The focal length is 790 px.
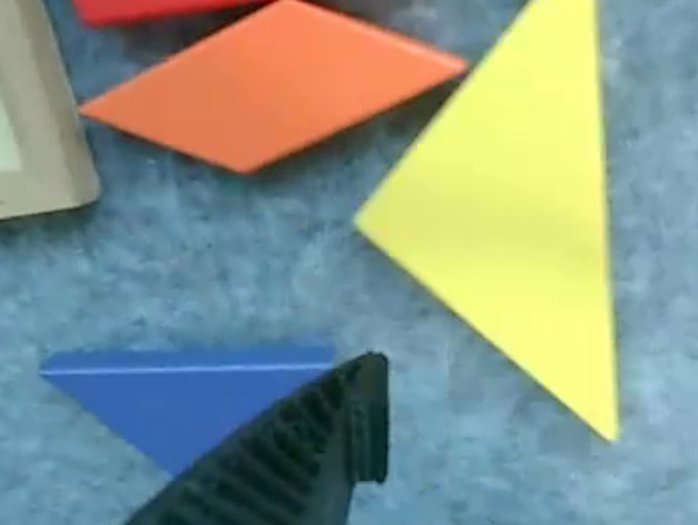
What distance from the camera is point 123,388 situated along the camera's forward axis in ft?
0.580

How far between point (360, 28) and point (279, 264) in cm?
5.4

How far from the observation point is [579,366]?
156 mm

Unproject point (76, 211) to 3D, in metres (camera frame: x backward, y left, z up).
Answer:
(-0.175, 0.057, 0.011)

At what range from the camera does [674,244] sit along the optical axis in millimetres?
154

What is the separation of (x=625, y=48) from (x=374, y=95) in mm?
49

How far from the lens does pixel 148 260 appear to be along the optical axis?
0.576ft

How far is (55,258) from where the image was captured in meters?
0.180

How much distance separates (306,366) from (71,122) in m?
0.067

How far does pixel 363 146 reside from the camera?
0.522ft

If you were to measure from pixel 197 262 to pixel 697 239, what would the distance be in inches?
4.10

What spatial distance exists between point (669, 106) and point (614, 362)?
0.179ft

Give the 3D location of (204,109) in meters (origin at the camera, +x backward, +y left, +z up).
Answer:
(-0.153, 0.027, 0.029)

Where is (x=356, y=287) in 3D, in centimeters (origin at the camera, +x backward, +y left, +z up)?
(-16.9, -0.2, -0.5)

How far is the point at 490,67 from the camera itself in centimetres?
14.1

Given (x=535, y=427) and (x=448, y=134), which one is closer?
(x=448, y=134)

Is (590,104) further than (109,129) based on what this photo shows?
No

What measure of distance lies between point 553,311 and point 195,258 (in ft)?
0.250

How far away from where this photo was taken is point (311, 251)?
0.168 meters

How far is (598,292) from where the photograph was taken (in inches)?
5.92

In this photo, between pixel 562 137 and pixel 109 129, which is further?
pixel 109 129
